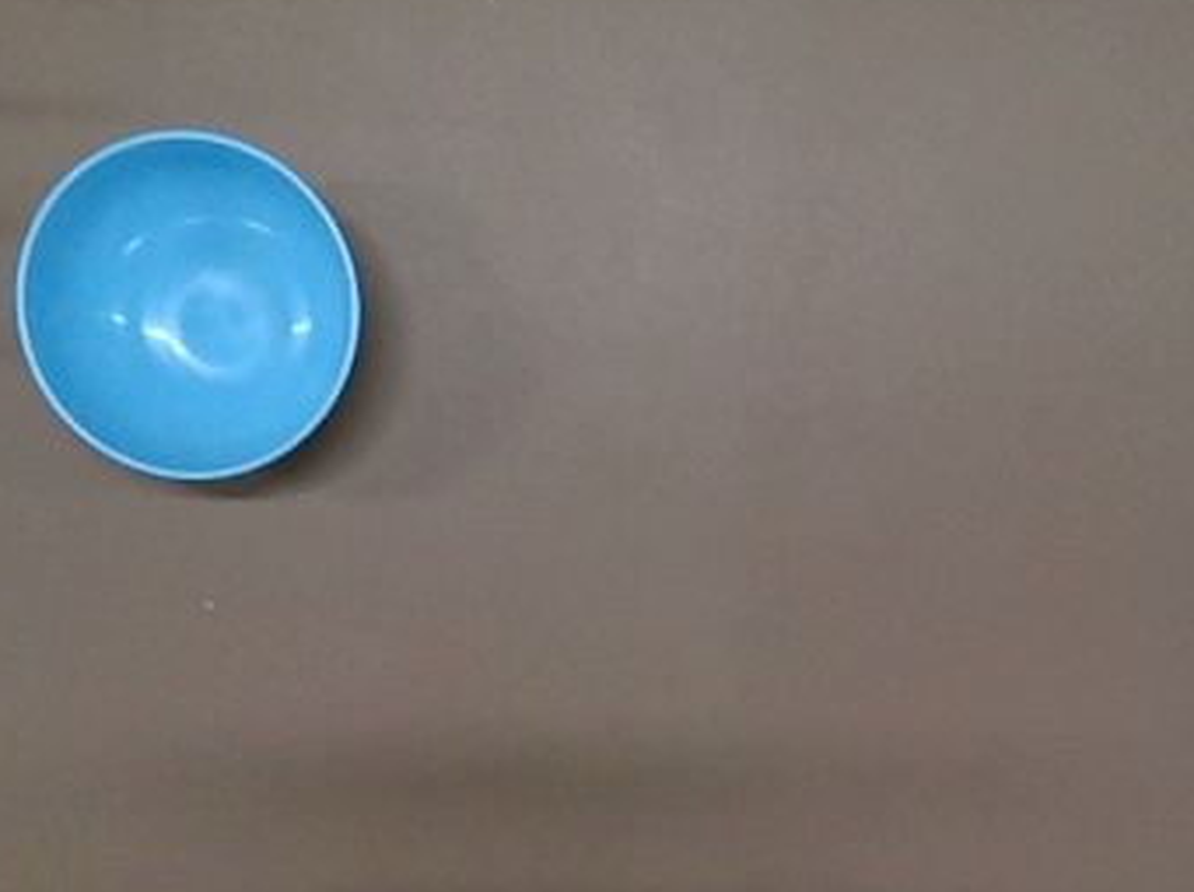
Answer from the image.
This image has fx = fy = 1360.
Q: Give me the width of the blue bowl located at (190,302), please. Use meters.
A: 0.14 meters
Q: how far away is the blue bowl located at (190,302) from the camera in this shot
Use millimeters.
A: 566 millimeters
